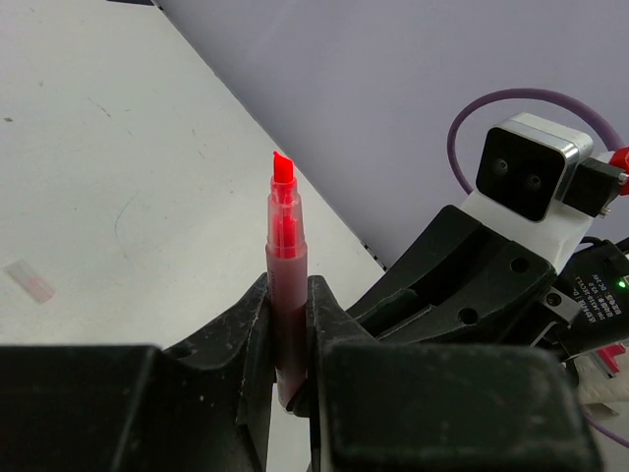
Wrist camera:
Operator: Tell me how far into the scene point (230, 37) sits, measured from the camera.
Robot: The camera is 72.3 cm from point (230, 37).
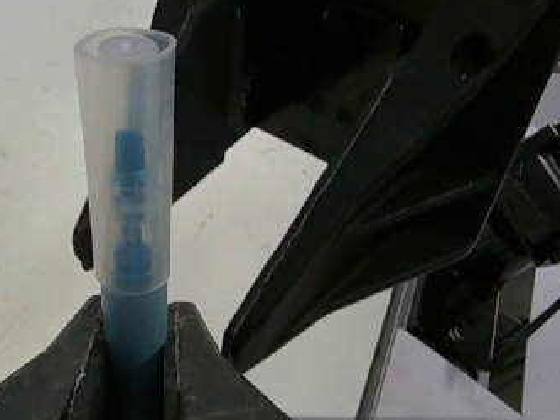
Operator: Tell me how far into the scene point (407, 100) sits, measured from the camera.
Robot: The camera is 13.7 cm from point (407, 100).
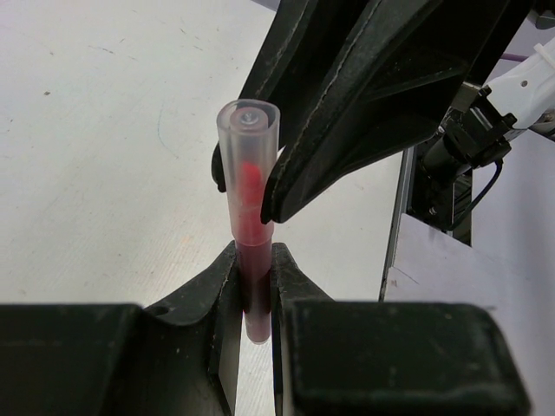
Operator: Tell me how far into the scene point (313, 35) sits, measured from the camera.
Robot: The camera is 9.0 cm from point (313, 35).
